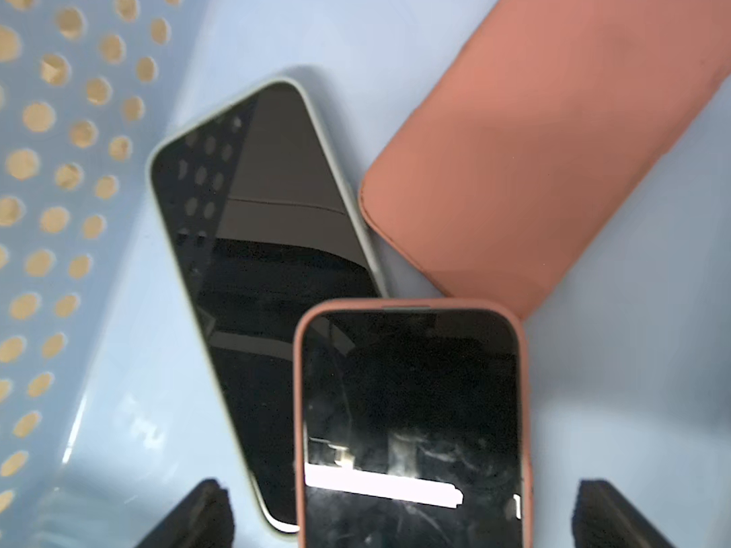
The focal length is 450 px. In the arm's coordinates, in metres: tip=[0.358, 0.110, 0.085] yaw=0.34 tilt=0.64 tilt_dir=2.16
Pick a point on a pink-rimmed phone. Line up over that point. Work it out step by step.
Pink-rimmed phone: at (410, 467)
Going straight down, the gripper lands at: (434, 447)
Gap right in the image: about -0.008 m
Gap up in the image: about -0.007 m
Image right, in the arm's axes = (cos(yaw), sin(yaw)) = (cos(0.34), sin(0.34)) = (0.943, 0.333)
Image up, in the arm's axes = (-sin(yaw), cos(yaw)) = (-0.333, 0.943)
Move = gap right * image right + gap up * image up = -0.008 * (0.943, 0.333) + (-0.007) * (-0.333, 0.943) = (-0.005, -0.009) m
New position = tip + move = (0.358, 0.110) + (-0.005, -0.009) = (0.353, 0.101) m
Length of the move = sqrt((-0.005)^2 + (-0.009)^2) = 0.010 m
Lined up before moving (within 0.02 m)? 0.010 < 0.02, so yes
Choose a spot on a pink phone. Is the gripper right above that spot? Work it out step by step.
Pink phone: at (574, 111)
Going straight down, the gripper lands at: (434, 447)
Gap right in the image: about 0.048 m
Gap up in the image: about 0.103 m
Image right, in the arm's axes = (cos(yaw), sin(yaw)) = (cos(0.34), sin(0.34)) = (0.943, 0.333)
Image up, in the arm's axes = (-sin(yaw), cos(yaw)) = (-0.333, 0.943)
Move = gap right * image right + gap up * image up = 0.048 * (0.943, 0.333) + 0.103 * (-0.333, 0.943) = (0.011, 0.113) m
New position = tip + move = (0.358, 0.110) + (0.011, 0.113) = (0.369, 0.223) m
Length of the move = sqrt(0.011^2 + 0.113^2) = 0.114 m
Lined up (within 0.02 m)? 0.114 >= 0.02, so no
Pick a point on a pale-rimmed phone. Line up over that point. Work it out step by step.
Pale-rimmed phone: at (253, 257)
Going straight down, the gripper lands at: (434, 447)
Gap right in the image: about -0.069 m
Gap up in the image: about 0.059 m
Image right, in the arm's axes = (cos(yaw), sin(yaw)) = (cos(0.34), sin(0.34)) = (0.943, 0.333)
Image up, in the arm's axes = (-sin(yaw), cos(yaw)) = (-0.333, 0.943)
Move = gap right * image right + gap up * image up = -0.069 * (0.943, 0.333) + 0.059 * (-0.333, 0.943) = (-0.085, 0.033) m
New position = tip + move = (0.358, 0.110) + (-0.085, 0.033) = (0.273, 0.143) m
Length of the move = sqrt((-0.085)^2 + 0.033^2) = 0.091 m
Lined up before moving (within 0.02 m)? 0.091 >= 0.02, so no
